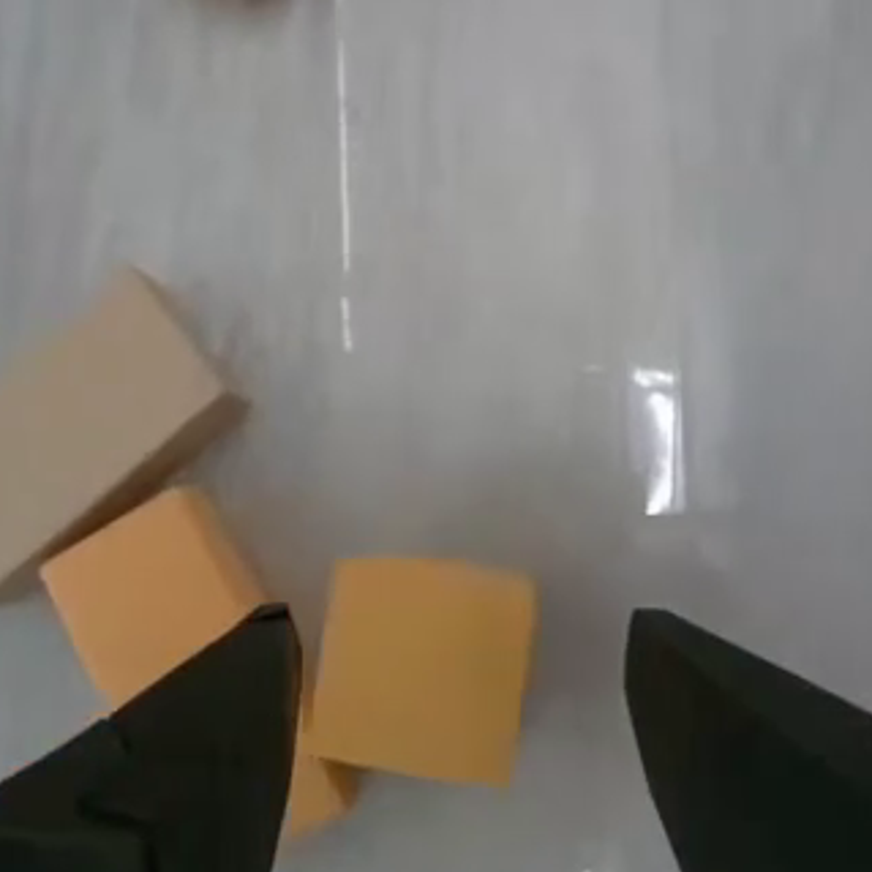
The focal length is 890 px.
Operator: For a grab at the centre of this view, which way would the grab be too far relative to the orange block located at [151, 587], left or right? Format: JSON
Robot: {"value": "right"}
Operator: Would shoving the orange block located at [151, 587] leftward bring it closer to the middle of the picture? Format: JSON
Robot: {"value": "no"}
